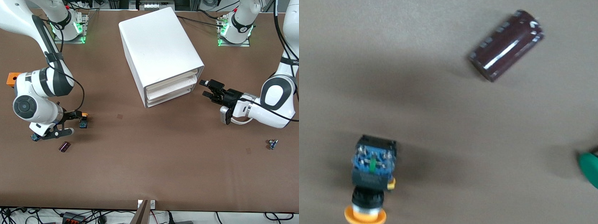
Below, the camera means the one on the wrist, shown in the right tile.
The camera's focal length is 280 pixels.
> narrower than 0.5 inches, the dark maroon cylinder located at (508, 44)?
No.
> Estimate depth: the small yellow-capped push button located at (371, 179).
About 9.5 inches.
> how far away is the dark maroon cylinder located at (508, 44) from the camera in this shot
About 8.2 inches.
